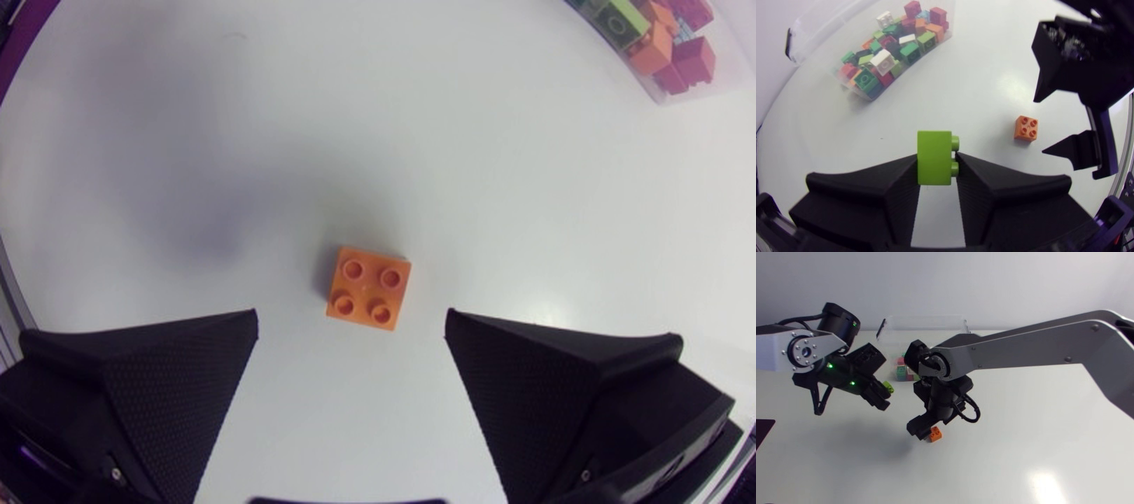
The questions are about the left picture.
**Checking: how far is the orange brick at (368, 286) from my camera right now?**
About 5.3 inches

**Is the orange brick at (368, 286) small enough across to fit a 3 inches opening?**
Yep

